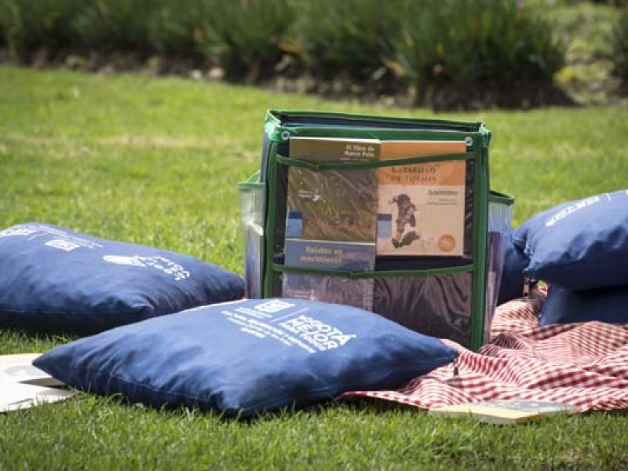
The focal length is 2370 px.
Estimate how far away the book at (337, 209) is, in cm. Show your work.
Opposite edges: (286, 204), (377, 204)
Real size ~ 33.1 cm
Size in pixels = 377 - 286 = 91 px
Depth = focal length * real size / size in pixels = 2370 * 33.1 / 91 = 862.1 cm
